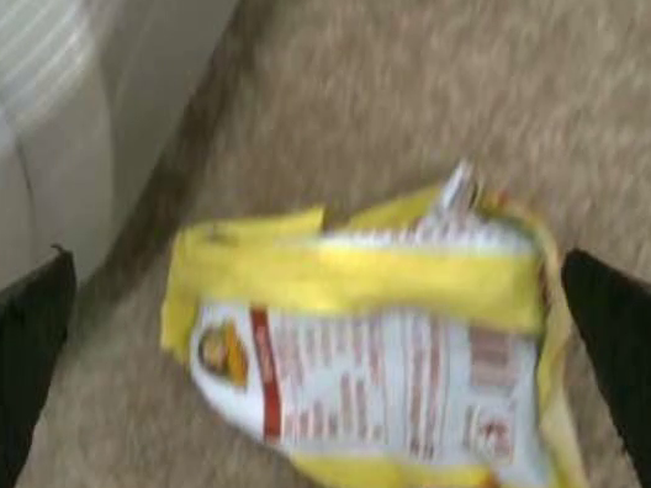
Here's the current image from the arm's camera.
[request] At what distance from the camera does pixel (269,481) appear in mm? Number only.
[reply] 171
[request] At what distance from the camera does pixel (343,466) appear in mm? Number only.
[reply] 155
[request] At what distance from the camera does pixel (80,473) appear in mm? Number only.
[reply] 182
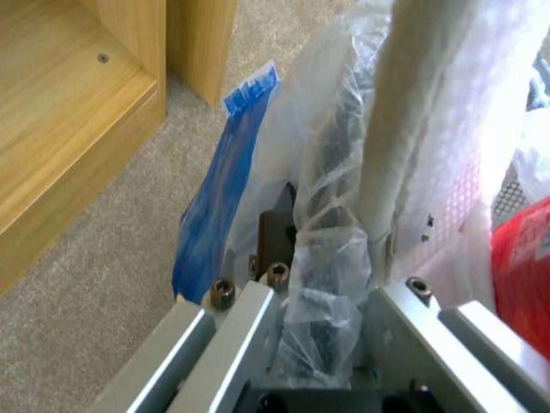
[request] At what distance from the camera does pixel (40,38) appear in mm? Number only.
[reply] 377
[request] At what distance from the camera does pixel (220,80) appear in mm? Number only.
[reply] 515
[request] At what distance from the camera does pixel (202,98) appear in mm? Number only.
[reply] 546
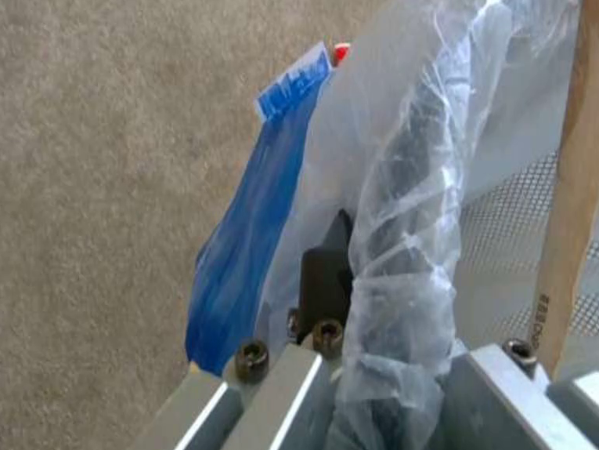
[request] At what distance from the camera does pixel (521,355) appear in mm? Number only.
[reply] 90
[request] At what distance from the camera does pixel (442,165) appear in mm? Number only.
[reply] 102
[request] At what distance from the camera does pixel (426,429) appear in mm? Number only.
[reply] 90
